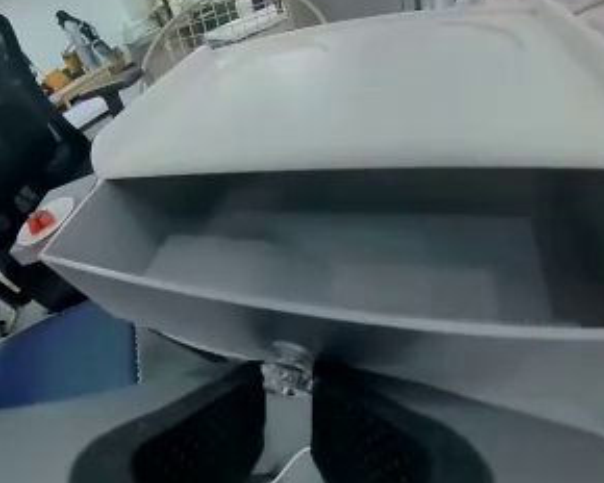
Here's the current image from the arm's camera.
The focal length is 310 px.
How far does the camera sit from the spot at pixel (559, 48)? 102 millimeters.
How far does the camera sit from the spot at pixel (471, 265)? 125 millimeters.
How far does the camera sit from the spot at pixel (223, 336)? 114 millimeters.
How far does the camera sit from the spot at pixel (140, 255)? 156 millimeters.
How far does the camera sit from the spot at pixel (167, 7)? 2995 millimeters.
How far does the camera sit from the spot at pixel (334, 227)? 147 millimeters.
